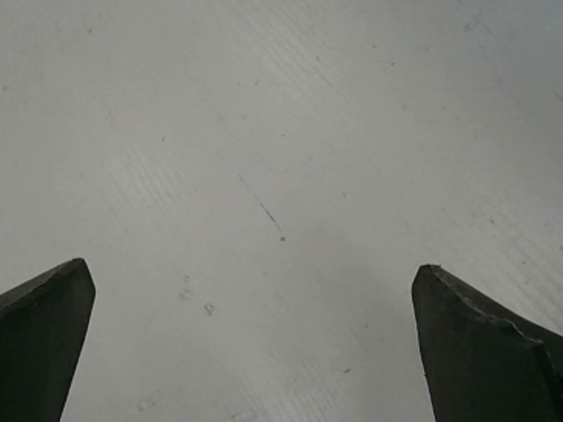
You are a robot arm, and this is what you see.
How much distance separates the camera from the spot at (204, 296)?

11.4 in

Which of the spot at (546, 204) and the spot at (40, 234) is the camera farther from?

the spot at (40, 234)

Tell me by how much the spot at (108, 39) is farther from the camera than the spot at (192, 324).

2.7 in

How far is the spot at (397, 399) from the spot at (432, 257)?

2.4 in

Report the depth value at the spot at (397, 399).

9.8 in

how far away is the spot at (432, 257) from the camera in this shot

10.2 in

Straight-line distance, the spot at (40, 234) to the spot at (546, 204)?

10.1 in

